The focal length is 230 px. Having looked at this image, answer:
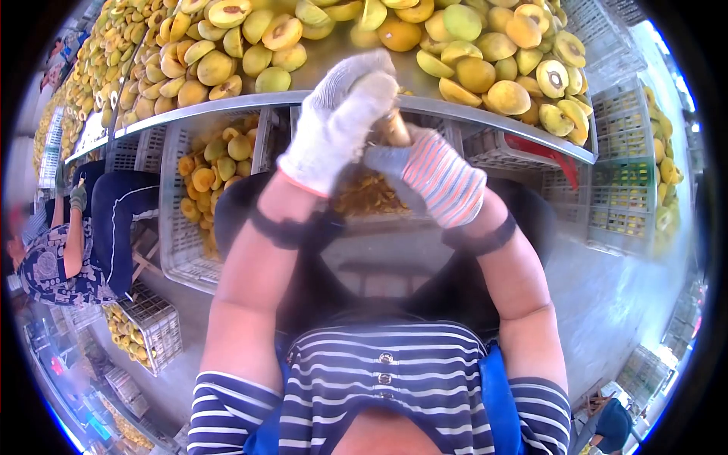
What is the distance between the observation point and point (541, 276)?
22.5 centimetres

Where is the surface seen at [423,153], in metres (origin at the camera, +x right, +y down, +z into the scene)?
(0.066, -0.071, 0.214)

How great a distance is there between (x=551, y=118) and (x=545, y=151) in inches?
11.36

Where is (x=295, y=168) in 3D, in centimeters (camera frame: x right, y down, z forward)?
(-5.8, -5.3, 21.0)

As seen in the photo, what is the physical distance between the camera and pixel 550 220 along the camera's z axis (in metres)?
0.553

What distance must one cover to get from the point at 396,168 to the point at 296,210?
0.368ft

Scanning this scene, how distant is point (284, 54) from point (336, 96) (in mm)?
231

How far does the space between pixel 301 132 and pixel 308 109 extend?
23mm

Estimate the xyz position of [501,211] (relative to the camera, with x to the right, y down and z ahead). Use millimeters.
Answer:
(158, -16, 219)

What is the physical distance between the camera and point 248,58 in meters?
0.289

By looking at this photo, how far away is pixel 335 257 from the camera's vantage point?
29.66 inches

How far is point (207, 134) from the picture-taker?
55.4cm

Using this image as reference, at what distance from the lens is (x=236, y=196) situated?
307 millimetres

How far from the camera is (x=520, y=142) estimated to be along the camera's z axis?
1.683ft

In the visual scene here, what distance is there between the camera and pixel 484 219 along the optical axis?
22.2cm

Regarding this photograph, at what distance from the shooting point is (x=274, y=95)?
0.955 feet
